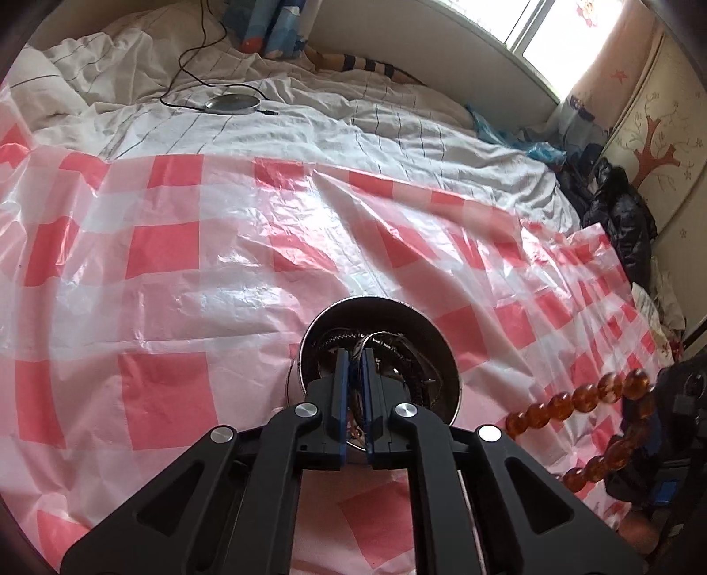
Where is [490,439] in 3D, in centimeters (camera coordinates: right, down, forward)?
(3.9, 4.3, 6.1)

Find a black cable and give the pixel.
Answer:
[184,105]

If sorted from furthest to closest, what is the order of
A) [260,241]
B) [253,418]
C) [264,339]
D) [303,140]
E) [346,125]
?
1. [346,125]
2. [303,140]
3. [260,241]
4. [264,339]
5. [253,418]

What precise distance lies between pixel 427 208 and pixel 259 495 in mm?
356

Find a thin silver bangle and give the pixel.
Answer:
[389,337]

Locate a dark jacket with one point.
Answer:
[622,221]

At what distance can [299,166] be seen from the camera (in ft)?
0.952

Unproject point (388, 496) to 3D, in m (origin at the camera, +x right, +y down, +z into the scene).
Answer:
(0.023, 0.130, 0.133)

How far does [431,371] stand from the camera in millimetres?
163

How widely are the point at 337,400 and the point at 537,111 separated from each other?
1.493 meters

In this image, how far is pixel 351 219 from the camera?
272 mm

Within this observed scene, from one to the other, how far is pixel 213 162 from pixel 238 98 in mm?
271

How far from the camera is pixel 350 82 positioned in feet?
1.979

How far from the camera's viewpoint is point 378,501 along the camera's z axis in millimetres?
129

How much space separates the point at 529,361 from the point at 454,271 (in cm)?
13.4

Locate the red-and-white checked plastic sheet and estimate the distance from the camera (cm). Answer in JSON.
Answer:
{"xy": [177, 274], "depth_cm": 15.6}

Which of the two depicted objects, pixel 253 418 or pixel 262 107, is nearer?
pixel 253 418

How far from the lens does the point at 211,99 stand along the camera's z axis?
36.5 centimetres

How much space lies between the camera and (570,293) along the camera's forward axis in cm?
34.3

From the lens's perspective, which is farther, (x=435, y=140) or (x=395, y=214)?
(x=435, y=140)

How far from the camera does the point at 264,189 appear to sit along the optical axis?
25.1 centimetres

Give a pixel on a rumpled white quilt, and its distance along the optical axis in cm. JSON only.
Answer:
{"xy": [309, 123], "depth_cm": 40.6}

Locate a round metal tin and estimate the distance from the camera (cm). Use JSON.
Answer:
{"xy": [446, 353], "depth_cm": 16.3}
